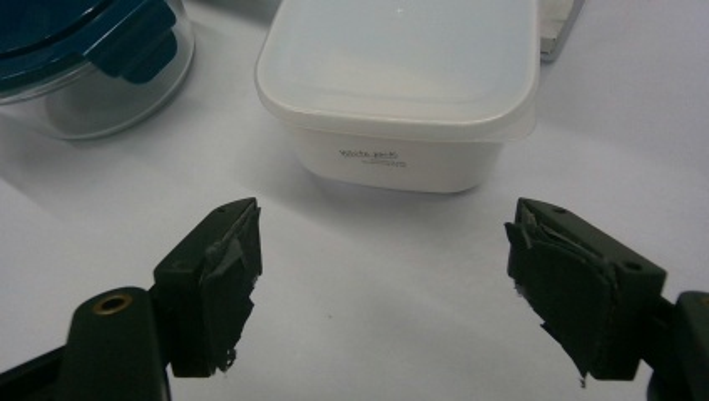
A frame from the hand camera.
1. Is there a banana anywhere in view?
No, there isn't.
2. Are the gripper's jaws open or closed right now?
The gripper is open, with a wide gap between its two jaws.
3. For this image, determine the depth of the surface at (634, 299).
About 65 millimetres.
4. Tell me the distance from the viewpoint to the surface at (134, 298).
About 65 millimetres.
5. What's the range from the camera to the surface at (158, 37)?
About 206 millimetres.
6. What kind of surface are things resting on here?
They are resting on a plain, smooth white surface.
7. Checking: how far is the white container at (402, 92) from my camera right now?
About 137 millimetres.
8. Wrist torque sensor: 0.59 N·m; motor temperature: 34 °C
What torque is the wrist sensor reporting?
0.59 N·m
